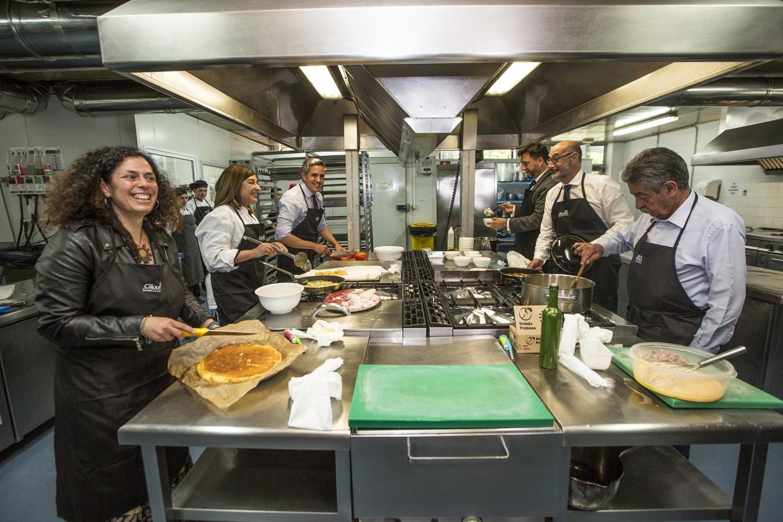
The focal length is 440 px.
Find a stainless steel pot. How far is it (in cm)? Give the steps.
Pixel: (563, 292)
Edges: (522, 286), (592, 297)
Apparent span = √((592 - 522)² + (297 - 286)²) = 71 px
Physical span ≈ 29.6 cm
Distance = focal length × physical span / apparent span = 440 × 29.6 / 71 = 183.4 cm
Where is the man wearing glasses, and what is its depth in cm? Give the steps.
Pixel: (583, 217)
Edges: (565, 141), (605, 307)
Apparent span = √((605 - 565)² + (307 - 141)²) = 171 px
Physical span ≈ 116.7 cm
Distance = focal length × physical span / apparent span = 440 × 116.7 / 171 = 300.3 cm
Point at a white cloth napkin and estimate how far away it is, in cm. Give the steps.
Pixel: (316, 397)
Edges: (300, 427), (335, 358)
Apparent span = √((335 - 300)² + (427 - 358)²) = 77 px
Physical span ≈ 22.9 cm
Distance = focal length × physical span / apparent span = 440 × 22.9 / 77 = 130.9 cm
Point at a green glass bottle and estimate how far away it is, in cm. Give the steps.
Pixel: (551, 331)
Edges: (548, 369), (554, 285)
Apparent span = √((554 - 548)² + (369 - 285)²) = 84 px
Physical span ≈ 29.4 cm
Distance = focal length × physical span / apparent span = 440 × 29.4 / 84 = 154.0 cm
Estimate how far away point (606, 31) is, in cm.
126.7
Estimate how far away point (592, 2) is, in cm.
125.4
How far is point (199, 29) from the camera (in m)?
1.292
